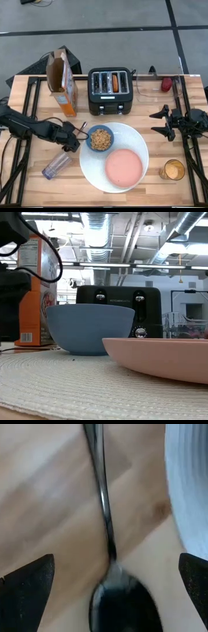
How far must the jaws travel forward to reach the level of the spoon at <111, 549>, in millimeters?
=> 16
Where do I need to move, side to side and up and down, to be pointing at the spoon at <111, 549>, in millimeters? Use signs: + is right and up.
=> (-2, 1)
